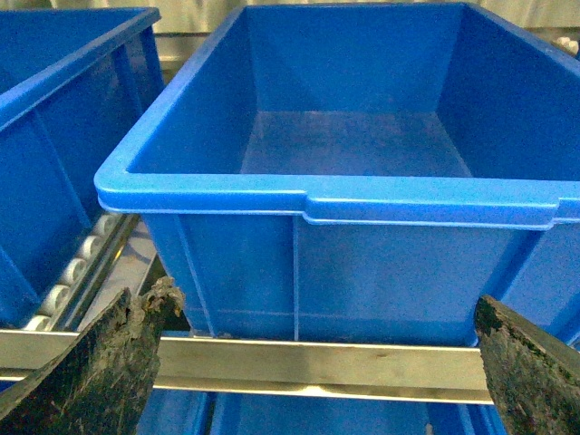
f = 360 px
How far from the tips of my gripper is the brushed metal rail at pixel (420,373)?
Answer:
Distance from the fingertips to the brushed metal rail at pixel (420,373): 0.217 m.
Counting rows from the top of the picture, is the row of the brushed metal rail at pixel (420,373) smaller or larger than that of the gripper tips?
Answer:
The row number is larger for the brushed metal rail at pixel (420,373).
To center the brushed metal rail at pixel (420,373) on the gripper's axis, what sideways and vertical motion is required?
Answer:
To line the gripper up with the brushed metal rail at pixel (420,373) in its own frame, it should move 0.091 m to the right and 0.168 m down.
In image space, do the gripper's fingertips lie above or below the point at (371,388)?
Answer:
The gripper's fingertips appear above the point at (371,388) in the image.
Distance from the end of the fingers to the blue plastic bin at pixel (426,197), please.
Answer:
The blue plastic bin at pixel (426,197) is located 0.094 m from the end effector's fingertips.
